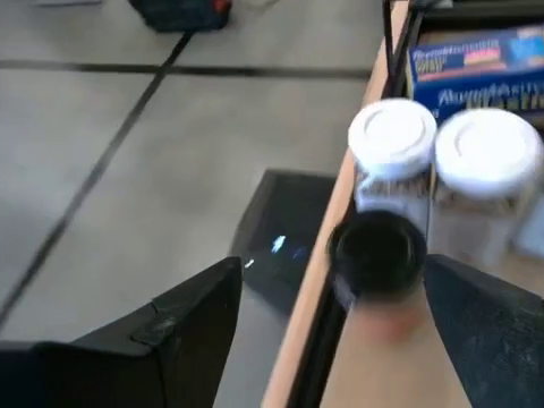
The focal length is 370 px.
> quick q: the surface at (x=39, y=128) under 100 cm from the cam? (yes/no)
No.
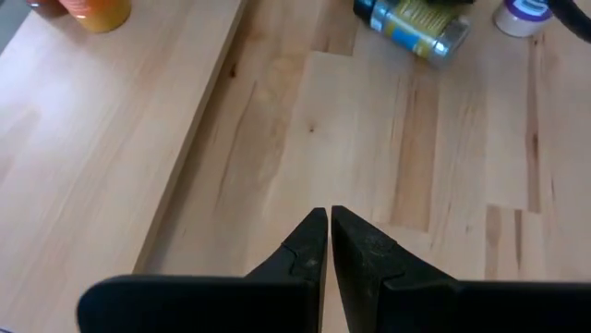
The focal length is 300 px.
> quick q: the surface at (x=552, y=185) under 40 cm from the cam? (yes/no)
Yes.
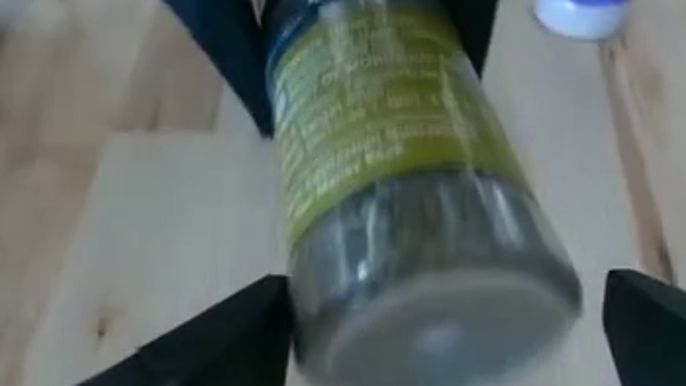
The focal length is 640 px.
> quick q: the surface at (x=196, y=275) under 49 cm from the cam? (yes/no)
Yes.
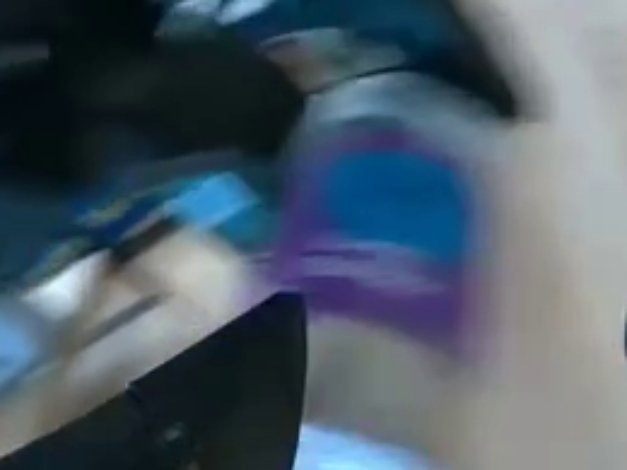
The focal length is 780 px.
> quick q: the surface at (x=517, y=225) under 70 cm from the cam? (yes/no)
Yes.
